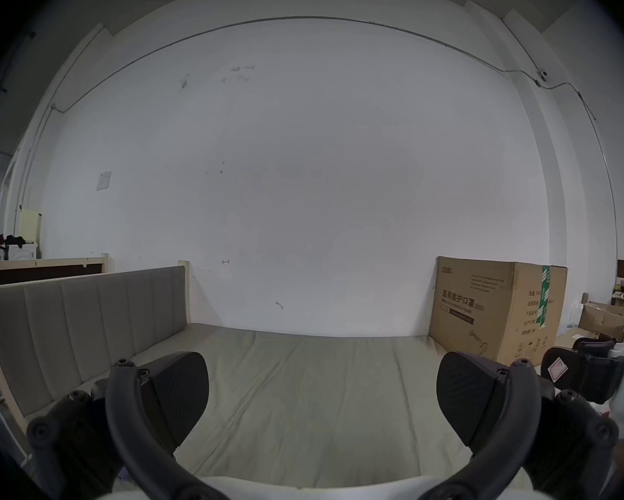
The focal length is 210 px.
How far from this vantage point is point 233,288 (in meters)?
1.089

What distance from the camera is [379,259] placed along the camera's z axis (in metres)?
1.082

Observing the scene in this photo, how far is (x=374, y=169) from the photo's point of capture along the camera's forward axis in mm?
1082

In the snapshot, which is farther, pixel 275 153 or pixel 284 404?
pixel 275 153

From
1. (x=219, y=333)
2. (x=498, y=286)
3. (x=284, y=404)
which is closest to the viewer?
(x=284, y=404)

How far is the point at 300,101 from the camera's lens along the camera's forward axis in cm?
109.0

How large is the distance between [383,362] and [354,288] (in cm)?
41.0

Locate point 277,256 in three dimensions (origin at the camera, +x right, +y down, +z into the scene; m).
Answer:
(-0.178, 0.035, 1.087)

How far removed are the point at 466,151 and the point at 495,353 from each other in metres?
1.238

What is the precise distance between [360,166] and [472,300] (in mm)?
914

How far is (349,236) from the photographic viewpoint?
42.66 inches

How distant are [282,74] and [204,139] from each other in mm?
679

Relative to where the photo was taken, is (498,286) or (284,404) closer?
(284,404)

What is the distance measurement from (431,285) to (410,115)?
1071mm

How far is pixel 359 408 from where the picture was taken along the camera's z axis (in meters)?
0.528

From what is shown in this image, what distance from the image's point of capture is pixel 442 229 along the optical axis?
1075 millimetres

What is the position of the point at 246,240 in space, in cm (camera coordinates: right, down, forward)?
(-34.8, -5.3, 108.9)

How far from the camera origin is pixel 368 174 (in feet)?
3.551

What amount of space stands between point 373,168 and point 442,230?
54.3 cm

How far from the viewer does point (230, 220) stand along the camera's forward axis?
109.1cm

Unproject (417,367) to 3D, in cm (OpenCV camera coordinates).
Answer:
(46.4, 51.9, 75.6)

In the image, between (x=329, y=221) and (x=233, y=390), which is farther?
(x=329, y=221)

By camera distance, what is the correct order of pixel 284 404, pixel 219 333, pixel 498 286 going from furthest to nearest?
pixel 219 333, pixel 498 286, pixel 284 404
